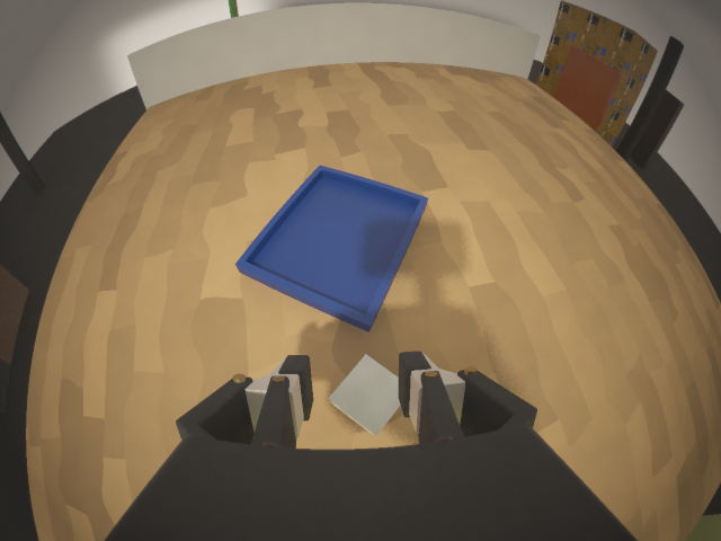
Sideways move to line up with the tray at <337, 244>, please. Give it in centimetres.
Left 1.2 cm
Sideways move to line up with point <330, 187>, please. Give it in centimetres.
Left 2.1 cm
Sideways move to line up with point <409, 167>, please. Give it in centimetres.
Right 6.2 cm
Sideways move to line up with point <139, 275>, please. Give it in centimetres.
Left 20.2 cm
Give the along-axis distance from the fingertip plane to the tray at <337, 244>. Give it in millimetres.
Roughly 115 mm
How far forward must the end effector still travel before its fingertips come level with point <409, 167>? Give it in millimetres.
Roughly 184 mm
